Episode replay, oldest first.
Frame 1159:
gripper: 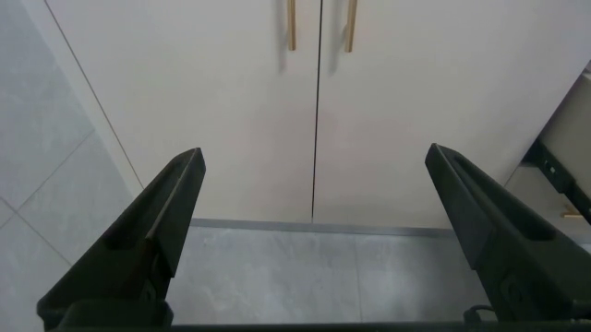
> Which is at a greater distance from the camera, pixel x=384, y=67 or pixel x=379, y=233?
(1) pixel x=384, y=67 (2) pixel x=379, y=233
(2) pixel x=379, y=233
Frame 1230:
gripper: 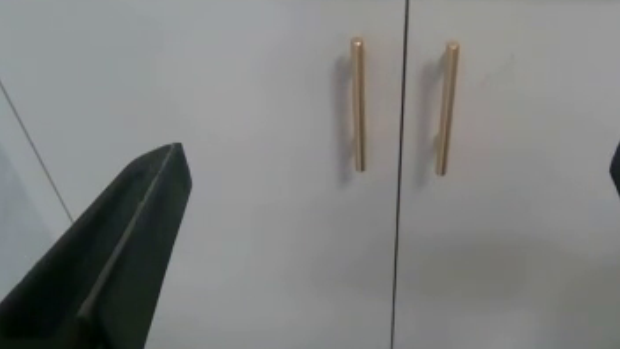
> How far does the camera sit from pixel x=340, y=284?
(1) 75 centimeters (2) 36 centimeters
(1) 75 centimeters
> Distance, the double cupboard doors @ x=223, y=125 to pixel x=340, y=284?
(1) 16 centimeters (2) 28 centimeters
(2) 28 centimeters
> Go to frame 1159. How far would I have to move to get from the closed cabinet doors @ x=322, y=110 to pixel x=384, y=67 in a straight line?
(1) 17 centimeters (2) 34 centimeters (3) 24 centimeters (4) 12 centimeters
(4) 12 centimeters
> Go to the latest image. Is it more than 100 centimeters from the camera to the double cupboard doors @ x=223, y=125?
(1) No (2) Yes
(1) No
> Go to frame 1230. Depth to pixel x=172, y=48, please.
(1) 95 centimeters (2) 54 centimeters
(2) 54 centimeters
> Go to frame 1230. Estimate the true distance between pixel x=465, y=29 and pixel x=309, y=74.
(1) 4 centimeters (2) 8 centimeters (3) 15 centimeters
(3) 15 centimeters
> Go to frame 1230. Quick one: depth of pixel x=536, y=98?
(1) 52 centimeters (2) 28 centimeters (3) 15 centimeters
(1) 52 centimeters
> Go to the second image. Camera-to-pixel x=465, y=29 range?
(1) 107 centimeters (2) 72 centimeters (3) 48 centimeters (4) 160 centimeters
(3) 48 centimeters
